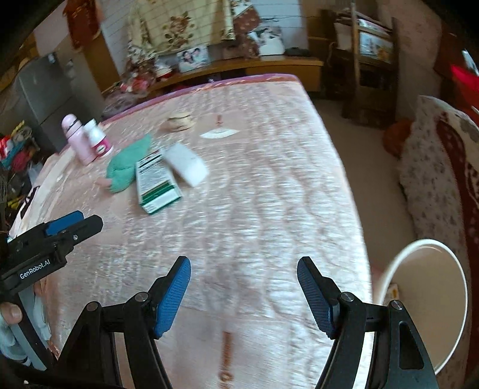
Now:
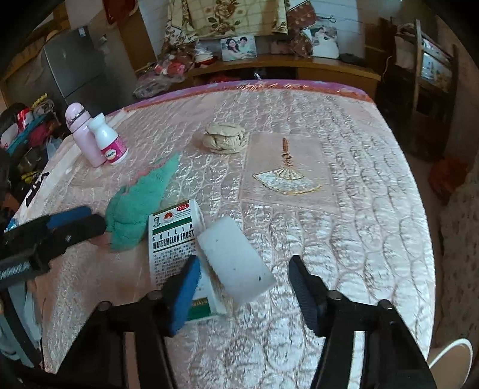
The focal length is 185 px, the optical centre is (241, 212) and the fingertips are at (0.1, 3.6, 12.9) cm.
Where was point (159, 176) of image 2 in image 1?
[141, 144]
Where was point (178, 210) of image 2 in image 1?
[153, 154]
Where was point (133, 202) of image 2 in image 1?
[125, 155]
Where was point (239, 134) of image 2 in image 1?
[189, 115]
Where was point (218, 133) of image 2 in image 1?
[175, 116]
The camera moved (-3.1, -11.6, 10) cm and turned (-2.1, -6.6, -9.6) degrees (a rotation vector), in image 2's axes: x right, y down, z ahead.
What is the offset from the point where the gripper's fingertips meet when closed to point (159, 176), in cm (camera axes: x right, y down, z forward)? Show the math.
Match in image 1: (141, 144)
Lens distortion: too large to triangulate
Depth by eye ≈ 18.7 cm
Right of the camera ≈ -9.0 cm
Down from the camera ≈ -4.0 cm
From the fingertips = (right, down, depth) - fingertips = (-9.0, -4.0, 18.7) - (0.1, 3.6, 12.9) = (-9.1, -7.6, 5.8) cm
Between the fingers? no
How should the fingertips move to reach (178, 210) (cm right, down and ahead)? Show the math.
Match in image 1: (153, 154)
Lens distortion: too large to triangulate
Depth by eye ≈ 16.0 cm
Right of the camera ≈ -5.6 cm
Down from the camera ≈ -0.2 cm
From the fingertips = (right, down, depth) - fingertips = (-5.6, -0.2, 16.0) - (0.1, 3.6, 12.9) = (-5.7, -3.8, 3.1) cm
Between the fingers? no
